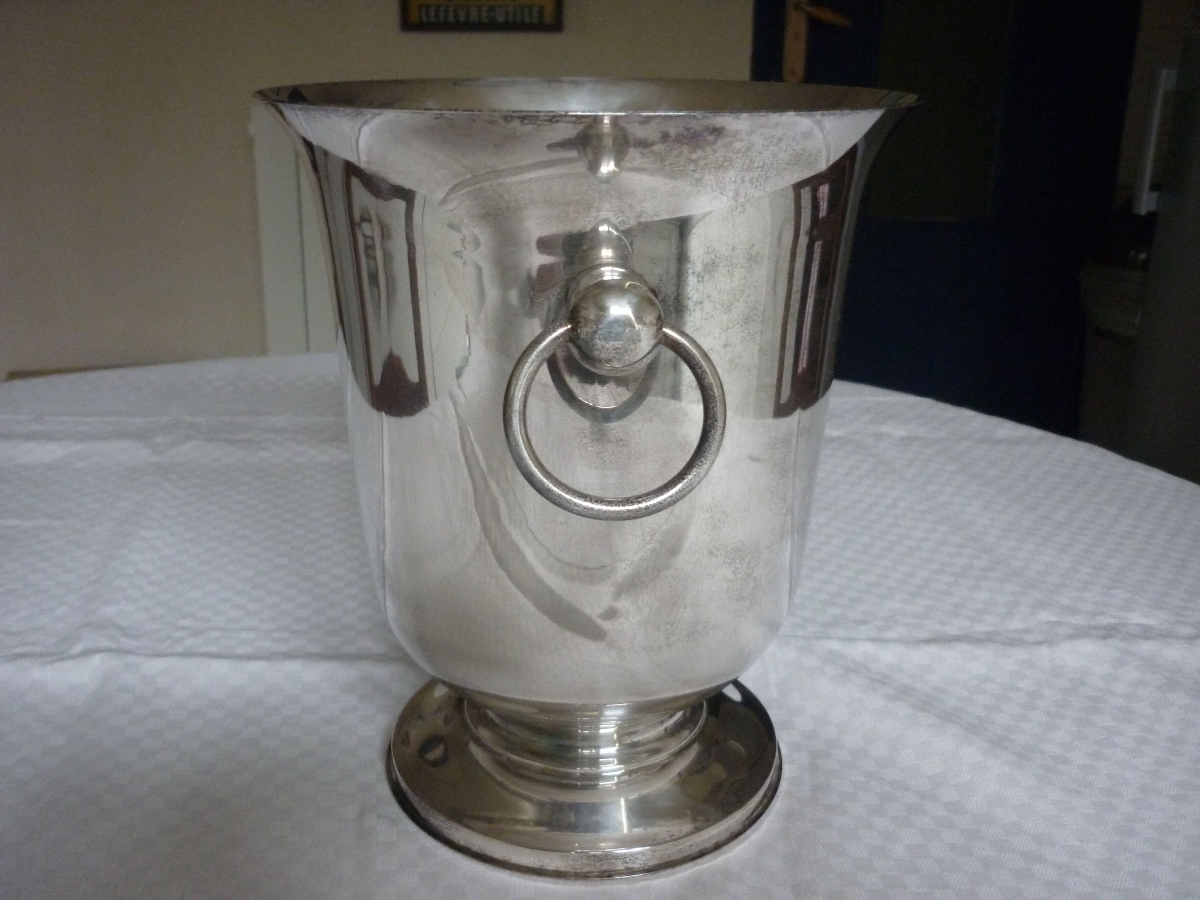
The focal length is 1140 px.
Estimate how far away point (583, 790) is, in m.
0.392
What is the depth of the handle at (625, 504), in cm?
27.7
